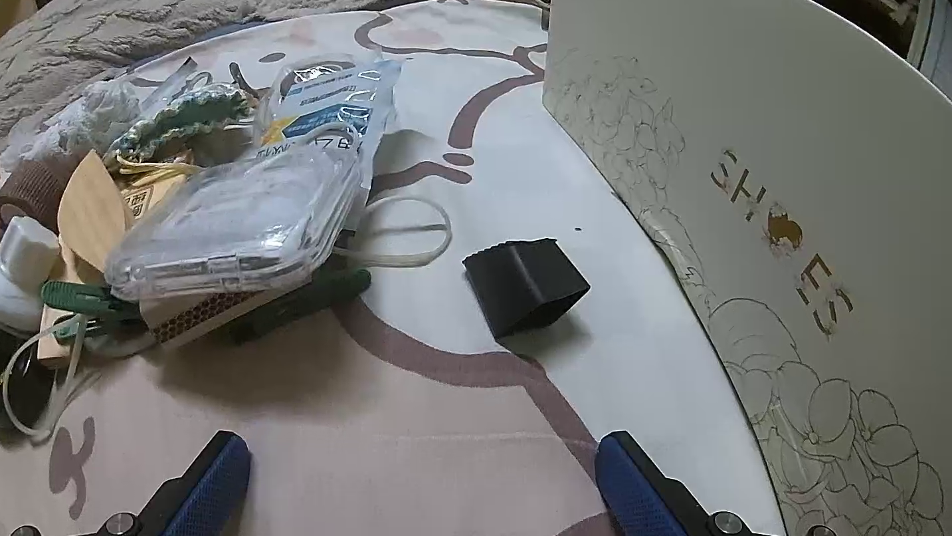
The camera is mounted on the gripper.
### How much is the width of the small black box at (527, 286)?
3.2 centimeters

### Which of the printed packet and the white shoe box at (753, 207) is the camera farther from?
the printed packet

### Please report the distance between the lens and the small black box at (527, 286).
11.2 centimeters

